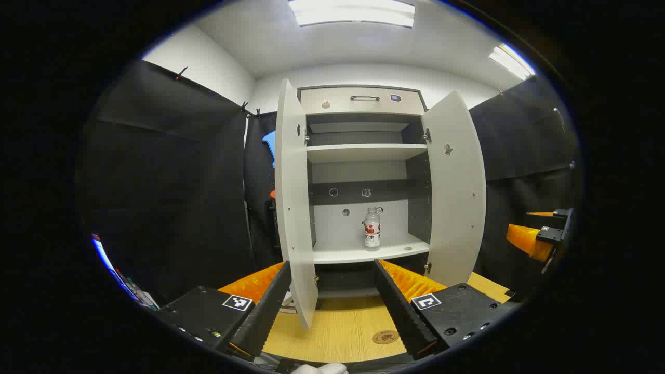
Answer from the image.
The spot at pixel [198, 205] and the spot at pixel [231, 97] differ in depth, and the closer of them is the spot at pixel [198, 205].
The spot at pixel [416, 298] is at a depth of 0.07 m.
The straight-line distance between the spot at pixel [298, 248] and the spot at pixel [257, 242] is 0.88 m.
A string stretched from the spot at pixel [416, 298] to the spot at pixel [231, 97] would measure 1.96 m.
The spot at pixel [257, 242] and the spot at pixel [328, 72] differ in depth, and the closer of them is the spot at pixel [257, 242].
